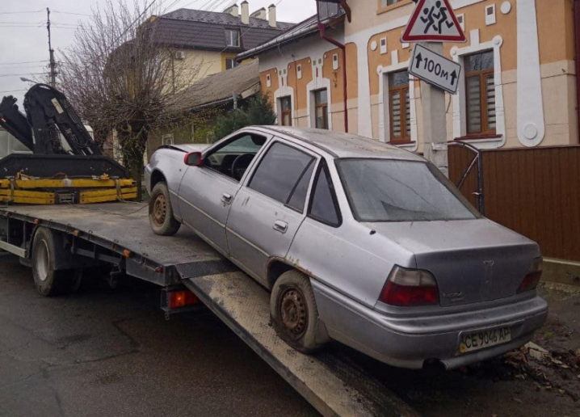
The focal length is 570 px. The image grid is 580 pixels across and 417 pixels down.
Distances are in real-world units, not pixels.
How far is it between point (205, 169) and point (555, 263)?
4.74 metres

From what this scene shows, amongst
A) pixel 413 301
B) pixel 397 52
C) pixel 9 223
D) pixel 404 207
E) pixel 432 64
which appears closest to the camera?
pixel 413 301

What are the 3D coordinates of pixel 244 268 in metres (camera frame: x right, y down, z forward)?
(-0.38, 0.51, 4.83)

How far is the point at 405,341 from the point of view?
3.43 m

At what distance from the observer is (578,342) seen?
5559 millimetres

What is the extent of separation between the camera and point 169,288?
482 cm

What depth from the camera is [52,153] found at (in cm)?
1011

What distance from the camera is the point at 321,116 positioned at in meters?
16.1

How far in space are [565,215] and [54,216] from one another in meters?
6.61

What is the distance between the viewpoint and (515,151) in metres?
7.89

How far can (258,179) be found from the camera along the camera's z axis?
4.94 m

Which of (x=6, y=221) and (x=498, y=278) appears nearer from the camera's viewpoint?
(x=498, y=278)

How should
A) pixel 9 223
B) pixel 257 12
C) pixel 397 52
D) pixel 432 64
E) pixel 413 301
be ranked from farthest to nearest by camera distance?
pixel 257 12 → pixel 397 52 → pixel 9 223 → pixel 432 64 → pixel 413 301

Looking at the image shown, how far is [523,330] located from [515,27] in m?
7.83

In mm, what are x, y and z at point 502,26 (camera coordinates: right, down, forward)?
(3887, -3326, 10492)

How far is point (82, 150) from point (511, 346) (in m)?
8.61

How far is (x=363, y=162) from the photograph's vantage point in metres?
4.50

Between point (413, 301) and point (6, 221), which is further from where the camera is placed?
point (6, 221)

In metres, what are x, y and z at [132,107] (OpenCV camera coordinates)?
(-4.78, -3.04, 17.39)

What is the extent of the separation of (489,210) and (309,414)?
5237 mm

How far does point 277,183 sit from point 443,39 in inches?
99.1

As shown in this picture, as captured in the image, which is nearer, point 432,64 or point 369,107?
point 432,64

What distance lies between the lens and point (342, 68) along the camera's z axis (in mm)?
14695
